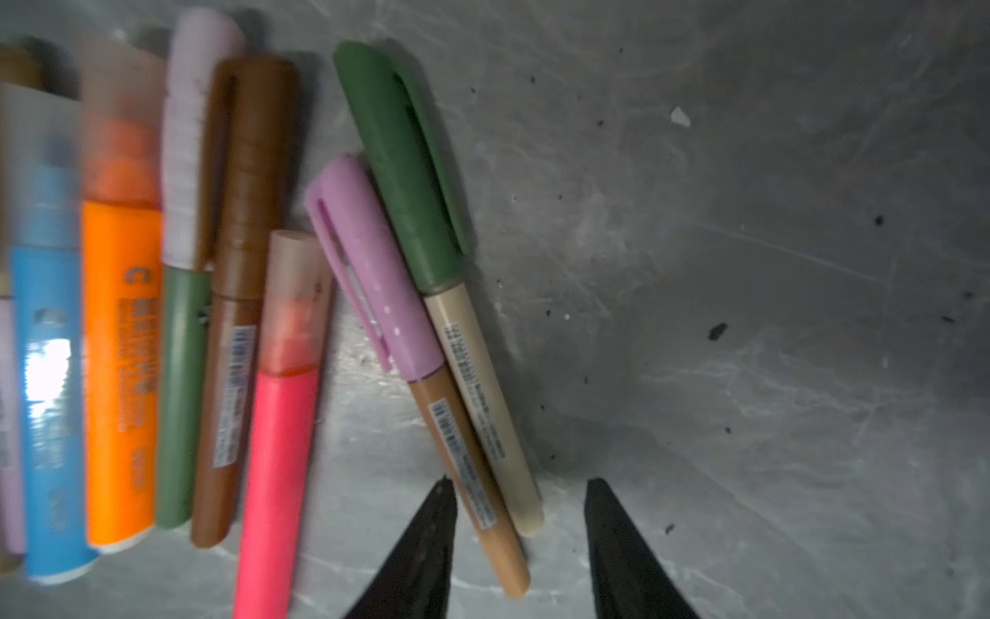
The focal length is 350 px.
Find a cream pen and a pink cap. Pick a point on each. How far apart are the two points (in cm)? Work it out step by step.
Cream pen: pixel (482, 386), depth ≈ 10.1 cm
Pink cap: pixel (375, 269), depth ≈ 9.0 cm
Difference in the image plane ≈ 4.1 cm
Depth difference = 10.1 - 9.0 = 1.1 cm
Straight-line distance = √(difference in the image plane² + depth difference²) = √(4.1² + 1.1²) = 4.2 cm
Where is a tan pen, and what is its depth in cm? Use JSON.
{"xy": [455, 439], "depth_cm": 10.1}
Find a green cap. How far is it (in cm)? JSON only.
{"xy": [401, 160], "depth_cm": 8.7}
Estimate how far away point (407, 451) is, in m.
0.114
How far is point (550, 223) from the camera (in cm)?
10.1
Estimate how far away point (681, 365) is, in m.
0.111
